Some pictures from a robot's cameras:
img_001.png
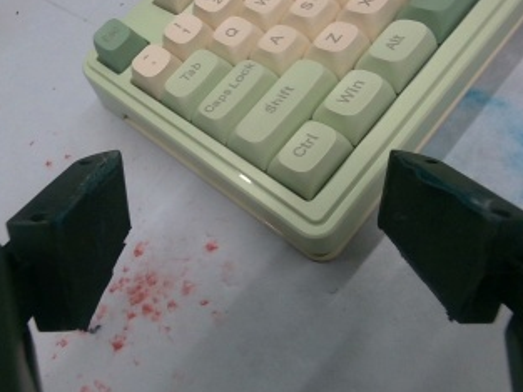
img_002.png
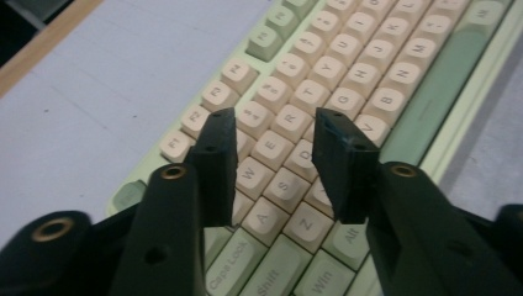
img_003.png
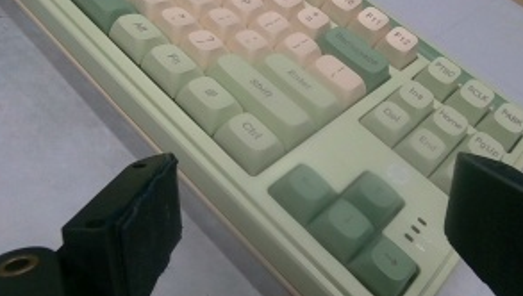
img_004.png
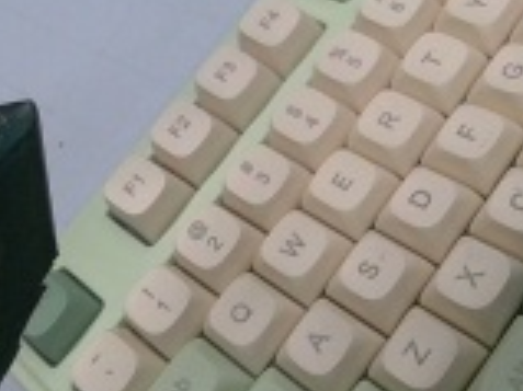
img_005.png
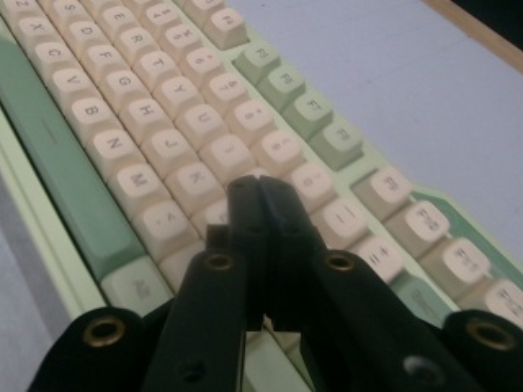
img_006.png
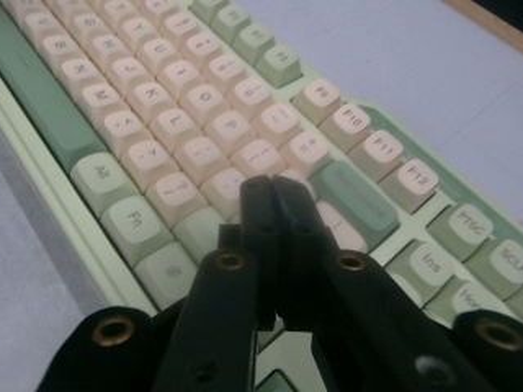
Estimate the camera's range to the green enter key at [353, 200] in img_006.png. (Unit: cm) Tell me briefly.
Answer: Estimated at 14.1 cm.
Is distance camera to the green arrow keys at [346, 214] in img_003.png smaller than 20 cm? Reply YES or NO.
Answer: YES
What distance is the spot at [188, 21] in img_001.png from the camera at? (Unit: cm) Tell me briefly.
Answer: 14.6 cm from the camera.
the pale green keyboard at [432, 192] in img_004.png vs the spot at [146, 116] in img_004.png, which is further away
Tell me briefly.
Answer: Probably the spot at [146, 116] in img_004.png.
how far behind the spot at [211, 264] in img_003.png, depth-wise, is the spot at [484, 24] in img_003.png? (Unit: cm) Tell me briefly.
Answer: The spot at [484, 24] in img_003.png sits 18.2 cm further back.
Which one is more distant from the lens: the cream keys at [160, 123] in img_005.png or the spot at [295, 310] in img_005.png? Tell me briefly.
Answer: The cream keys at [160, 123] in img_005.png.
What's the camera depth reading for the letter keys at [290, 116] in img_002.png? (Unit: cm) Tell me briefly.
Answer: It's 14.6 cm away.
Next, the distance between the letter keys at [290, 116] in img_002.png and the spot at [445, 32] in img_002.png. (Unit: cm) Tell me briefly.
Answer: My estimate is 9.8 cm.
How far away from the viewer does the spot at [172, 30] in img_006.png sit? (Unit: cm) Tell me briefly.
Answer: It's 17.6 cm away.
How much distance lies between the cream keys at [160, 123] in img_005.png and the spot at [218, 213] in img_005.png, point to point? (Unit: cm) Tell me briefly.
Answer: Roughly 4.6 cm in a straight line.
